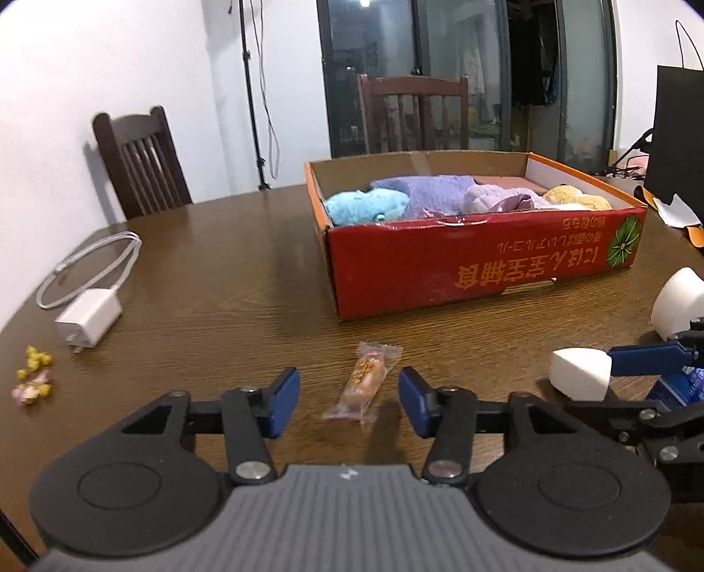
Give the 3D distance separating point 585,87 and point 131,182. Use mm. Format: JSON Answer: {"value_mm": 2772}
Estimate the camera's range to point 97,295. Use mm. Format: JSON Answer: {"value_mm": 237}
how far is it point 376,18 to point 536,122
Use mm. Format: JSON Answer: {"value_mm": 2105}
Give me the depth of point 565,269. Use mm. Format: JSON Answer: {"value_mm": 238}
Which object has the greater depth, point 446,409 or point 131,182? Format: JSON Answer: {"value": "point 131,182"}
how far point 565,269 from point 97,295
Use mm. Format: JSON Answer: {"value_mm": 417}
